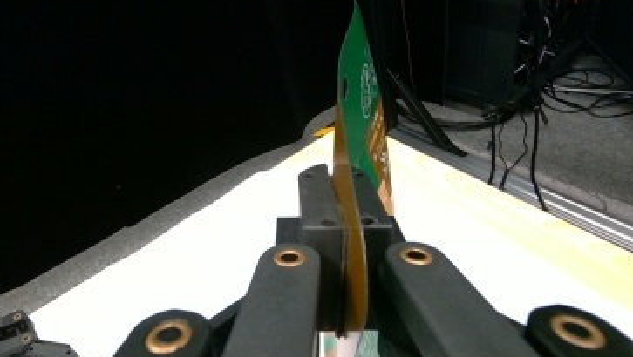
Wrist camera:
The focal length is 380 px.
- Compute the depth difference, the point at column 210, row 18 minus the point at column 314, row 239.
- The front-to-back separation from the point at column 314, row 239 back to the point at column 210, row 18 is 1.082 metres.
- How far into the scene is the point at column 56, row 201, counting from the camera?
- The image puts the point at column 56, row 201 at a depth of 1.125 metres.
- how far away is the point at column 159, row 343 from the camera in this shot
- The point at column 159, row 343 appears at a camera distance of 0.052 metres.
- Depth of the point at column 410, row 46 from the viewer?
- The point at column 410, row 46 sits 1.631 metres from the camera.
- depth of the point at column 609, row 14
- In camera coordinates, the point at column 609, row 14 has a depth of 1.525 metres.
